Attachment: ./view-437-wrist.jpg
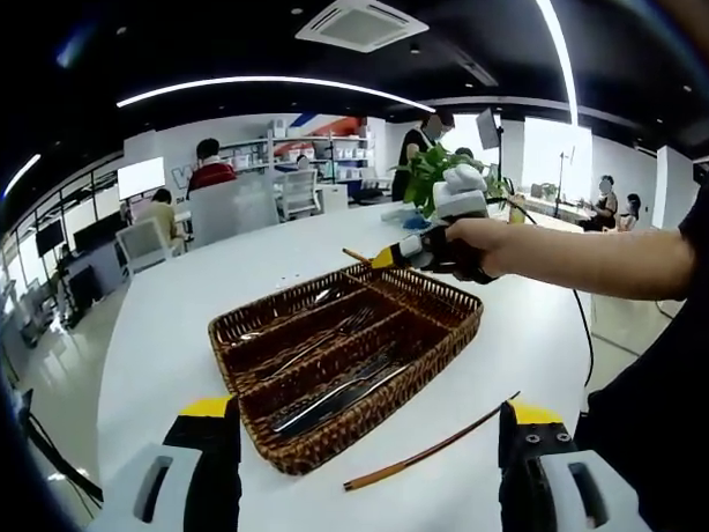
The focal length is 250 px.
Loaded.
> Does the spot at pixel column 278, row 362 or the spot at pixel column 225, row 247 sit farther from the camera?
the spot at pixel column 225, row 247
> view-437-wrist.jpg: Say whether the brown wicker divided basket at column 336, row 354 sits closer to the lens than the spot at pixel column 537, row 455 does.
no
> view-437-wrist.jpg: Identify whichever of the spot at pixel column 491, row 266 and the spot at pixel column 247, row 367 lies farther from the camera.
the spot at pixel column 247, row 367
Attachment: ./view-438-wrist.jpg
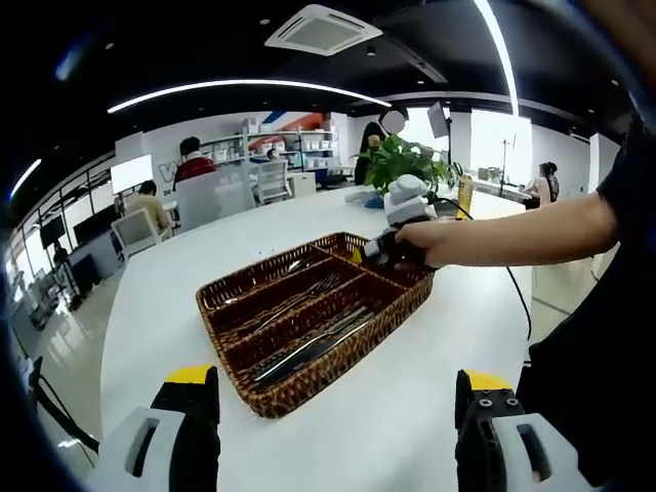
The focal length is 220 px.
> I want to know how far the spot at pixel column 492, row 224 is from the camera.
about 8.3 in
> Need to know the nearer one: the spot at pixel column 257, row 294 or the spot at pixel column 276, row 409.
the spot at pixel column 276, row 409
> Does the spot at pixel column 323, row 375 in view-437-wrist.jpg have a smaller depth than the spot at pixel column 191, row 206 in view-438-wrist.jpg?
yes
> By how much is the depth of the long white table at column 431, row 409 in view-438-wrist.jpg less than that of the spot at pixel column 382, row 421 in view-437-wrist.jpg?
1.6 in
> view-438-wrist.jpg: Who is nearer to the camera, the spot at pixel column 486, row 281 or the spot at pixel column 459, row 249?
the spot at pixel column 459, row 249
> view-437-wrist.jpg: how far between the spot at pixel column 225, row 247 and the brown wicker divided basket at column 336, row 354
about 29.3 in
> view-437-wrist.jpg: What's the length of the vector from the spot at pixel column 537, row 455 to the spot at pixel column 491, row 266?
about 8.9 in
